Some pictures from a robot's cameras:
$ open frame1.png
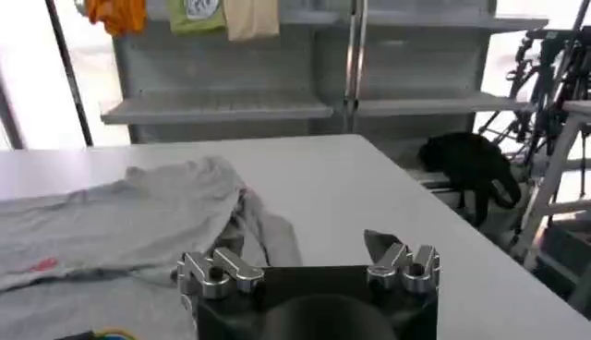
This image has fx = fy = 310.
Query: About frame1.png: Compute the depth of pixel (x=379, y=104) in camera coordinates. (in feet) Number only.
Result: 4.6
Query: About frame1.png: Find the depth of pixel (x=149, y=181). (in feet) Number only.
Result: 1.7
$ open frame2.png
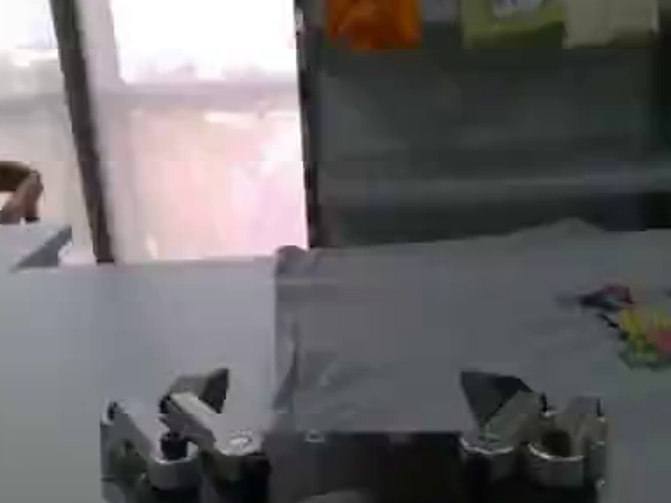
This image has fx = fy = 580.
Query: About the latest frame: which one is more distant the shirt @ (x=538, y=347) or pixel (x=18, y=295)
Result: pixel (x=18, y=295)
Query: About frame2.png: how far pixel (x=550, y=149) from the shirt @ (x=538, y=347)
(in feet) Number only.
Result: 3.7
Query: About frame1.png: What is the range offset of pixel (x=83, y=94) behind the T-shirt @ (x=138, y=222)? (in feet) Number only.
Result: 4.0
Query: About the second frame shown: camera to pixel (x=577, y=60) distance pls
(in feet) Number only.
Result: 4.9
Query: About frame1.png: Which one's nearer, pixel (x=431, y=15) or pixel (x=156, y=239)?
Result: pixel (x=156, y=239)
